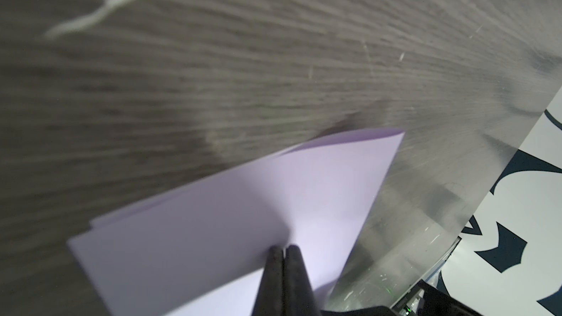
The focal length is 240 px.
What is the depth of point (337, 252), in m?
0.132
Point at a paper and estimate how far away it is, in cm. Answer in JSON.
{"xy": [172, 256], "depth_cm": 6.3}
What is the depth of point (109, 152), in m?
0.044
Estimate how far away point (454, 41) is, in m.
0.105
